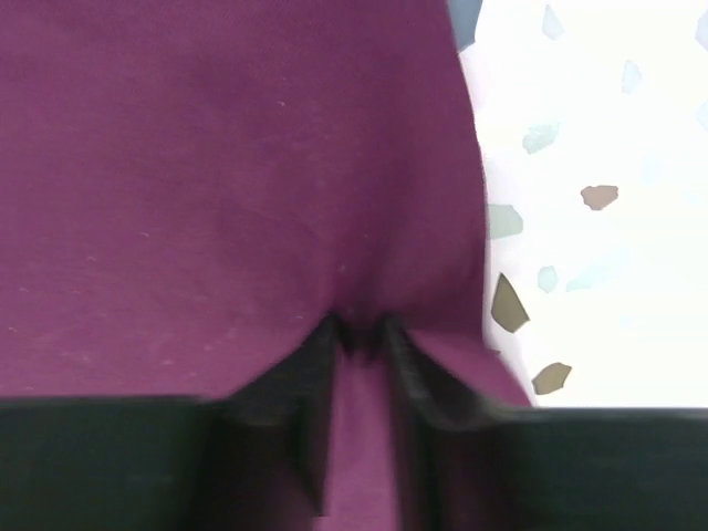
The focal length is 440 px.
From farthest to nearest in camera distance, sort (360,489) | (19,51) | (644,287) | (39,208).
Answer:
(360,489) → (644,287) → (39,208) → (19,51)

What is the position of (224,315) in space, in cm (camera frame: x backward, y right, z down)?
(-14.6, -4.7, 1.5)

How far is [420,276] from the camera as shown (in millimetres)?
133

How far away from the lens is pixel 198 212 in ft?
0.410

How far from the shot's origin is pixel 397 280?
0.134 m

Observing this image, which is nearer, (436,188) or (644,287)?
(436,188)

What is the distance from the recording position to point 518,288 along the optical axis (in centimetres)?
14.5

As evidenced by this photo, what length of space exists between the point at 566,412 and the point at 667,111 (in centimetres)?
11.4

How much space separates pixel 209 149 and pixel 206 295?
0.162ft

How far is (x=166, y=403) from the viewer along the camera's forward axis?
0.115 ft

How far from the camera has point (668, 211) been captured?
0.425ft

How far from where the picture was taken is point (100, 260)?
13.2 centimetres

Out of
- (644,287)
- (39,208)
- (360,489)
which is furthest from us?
(360,489)

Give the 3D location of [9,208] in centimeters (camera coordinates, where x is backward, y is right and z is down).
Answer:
(-12.0, -9.9, -1.8)

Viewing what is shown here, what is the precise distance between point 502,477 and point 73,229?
13.3cm

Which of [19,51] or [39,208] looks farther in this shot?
[39,208]

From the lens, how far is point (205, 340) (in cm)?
15.2

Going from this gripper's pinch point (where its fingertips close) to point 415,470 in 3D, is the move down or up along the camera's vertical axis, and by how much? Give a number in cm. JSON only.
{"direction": "down", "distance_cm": 1.9}

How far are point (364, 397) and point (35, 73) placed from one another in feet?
0.430

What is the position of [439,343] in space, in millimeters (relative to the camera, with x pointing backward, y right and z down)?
(-153, 27, 25)

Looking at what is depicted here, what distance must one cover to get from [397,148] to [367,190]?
0.047 feet

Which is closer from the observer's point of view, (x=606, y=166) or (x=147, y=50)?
(x=147, y=50)

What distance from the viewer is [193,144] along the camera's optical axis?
4.46 inches

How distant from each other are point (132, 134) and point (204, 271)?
45 mm

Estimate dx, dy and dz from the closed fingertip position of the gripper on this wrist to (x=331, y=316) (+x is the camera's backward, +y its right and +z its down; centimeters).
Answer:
(1.0, -0.9, -0.4)

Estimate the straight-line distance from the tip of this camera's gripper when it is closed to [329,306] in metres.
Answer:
0.014

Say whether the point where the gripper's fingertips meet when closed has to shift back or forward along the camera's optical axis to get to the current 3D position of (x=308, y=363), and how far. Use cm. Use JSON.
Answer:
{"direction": "back", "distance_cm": 5.1}
